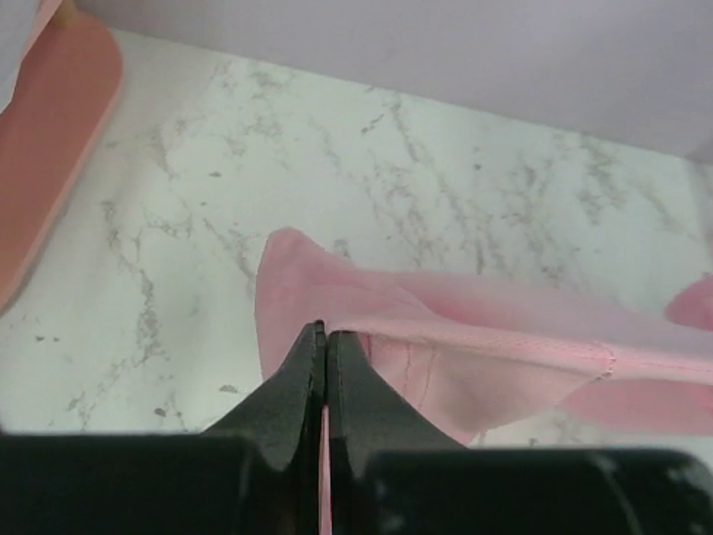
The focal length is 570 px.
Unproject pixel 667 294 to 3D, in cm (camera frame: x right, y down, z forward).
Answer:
(36.0, 3.1, 67.3)

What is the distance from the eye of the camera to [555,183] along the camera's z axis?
0.70 meters

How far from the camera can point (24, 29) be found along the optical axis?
382 mm

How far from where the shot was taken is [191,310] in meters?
0.53

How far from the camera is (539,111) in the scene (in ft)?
2.36

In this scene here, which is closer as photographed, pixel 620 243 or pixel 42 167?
pixel 42 167

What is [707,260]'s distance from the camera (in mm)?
710

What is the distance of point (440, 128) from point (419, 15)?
140 millimetres

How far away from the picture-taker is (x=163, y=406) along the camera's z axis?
1.608 ft

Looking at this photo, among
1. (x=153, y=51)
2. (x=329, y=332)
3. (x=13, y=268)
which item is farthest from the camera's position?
(x=153, y=51)

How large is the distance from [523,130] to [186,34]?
425 mm

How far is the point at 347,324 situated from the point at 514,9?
549 mm

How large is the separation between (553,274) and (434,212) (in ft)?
0.49

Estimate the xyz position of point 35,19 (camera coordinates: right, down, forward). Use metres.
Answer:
(-0.228, -0.177, 0.392)

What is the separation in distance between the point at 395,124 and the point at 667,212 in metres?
0.36

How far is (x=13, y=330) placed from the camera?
48.5 cm

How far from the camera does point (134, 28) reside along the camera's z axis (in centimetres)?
64.4

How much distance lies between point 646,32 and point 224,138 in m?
0.46

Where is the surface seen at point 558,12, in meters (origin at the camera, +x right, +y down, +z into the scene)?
(0.206, -0.262, 0.589)

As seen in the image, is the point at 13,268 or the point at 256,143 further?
the point at 256,143

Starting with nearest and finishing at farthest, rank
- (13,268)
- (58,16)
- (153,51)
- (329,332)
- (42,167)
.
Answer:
1. (329,332)
2. (13,268)
3. (42,167)
4. (58,16)
5. (153,51)

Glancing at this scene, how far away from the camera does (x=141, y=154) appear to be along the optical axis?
58.5 cm
